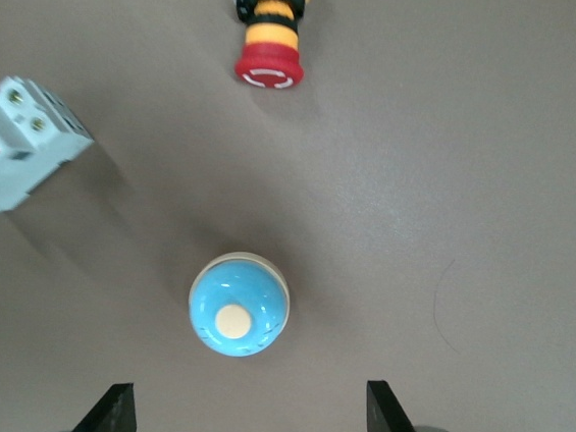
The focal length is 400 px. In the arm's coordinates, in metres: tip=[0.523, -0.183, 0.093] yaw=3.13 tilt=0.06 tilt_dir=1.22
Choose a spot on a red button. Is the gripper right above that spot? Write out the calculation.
Red button: pixel (271, 45)
Going straight down, the gripper lands at: (258, 330)
Error right in the image ≈ 0.009 m
Error up in the image ≈ 0.153 m
Image right, in the arm's axes = (cos(yaw), sin(yaw)) = (cos(3.13), sin(3.13)) = (-1.000, 0.012)
Image up, in the arm's axes = (-sin(yaw), cos(yaw)) = (-0.012, -1.000)
Move = error right × image right + error up × image up = 0.009 × (-1.000, 0.012) + 0.153 × (-0.012, -1.000) = (-0.011, -0.153) m
Target = tip + move = (0.523, -0.183) + (-0.011, -0.153) = (0.512, -0.336) m
Length of the move = √((-0.011)² + (-0.153)²) = 0.153 m
Lined up (within 0.02 m)? 0.153 ≥ 0.02, so no
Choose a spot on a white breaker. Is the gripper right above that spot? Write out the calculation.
White breaker: pixel (5, 147)
Going straight down, the gripper lands at: (258, 330)
Error right in the image ≈ -0.118 m
Error up in the image ≈ 0.102 m
Image right, in the arm's axes = (cos(yaw), sin(yaw)) = (cos(3.13), sin(3.13)) = (-1.000, 0.012)
Image up, in the arm's axes = (-sin(yaw), cos(yaw)) = (-0.012, -1.000)
Move = error right × image right + error up × image up = -0.118 × (-1.000, 0.012) + 0.102 × (-0.012, -1.000) = (0.117, -0.103) m
Target = tip + move = (0.523, -0.183) + (0.117, -0.103) = (0.640, -0.286) m
Length of the move = √(0.117² + (-0.103)²) = 0.156 m
Lined up (within 0.02 m)? 0.156 ≥ 0.02, so no
